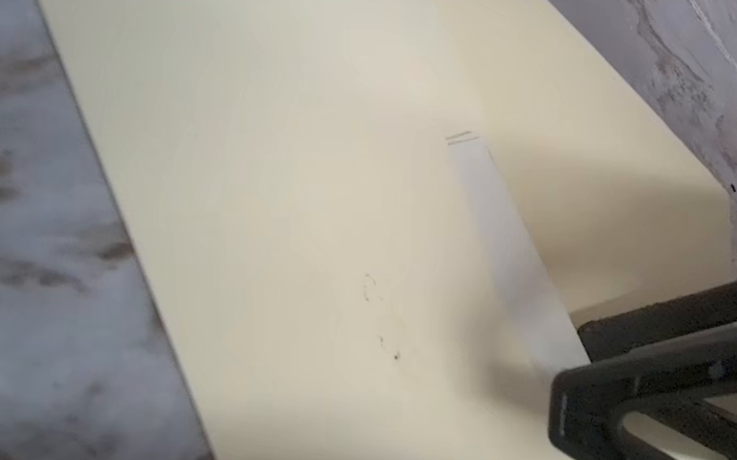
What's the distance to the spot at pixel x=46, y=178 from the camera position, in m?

about 0.106m

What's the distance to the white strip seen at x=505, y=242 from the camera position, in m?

about 0.155m

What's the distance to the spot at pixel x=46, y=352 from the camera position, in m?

about 0.094m

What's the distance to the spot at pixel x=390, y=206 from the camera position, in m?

about 0.141m

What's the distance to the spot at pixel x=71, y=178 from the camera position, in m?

about 0.108m

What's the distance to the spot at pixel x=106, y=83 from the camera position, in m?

about 0.119m

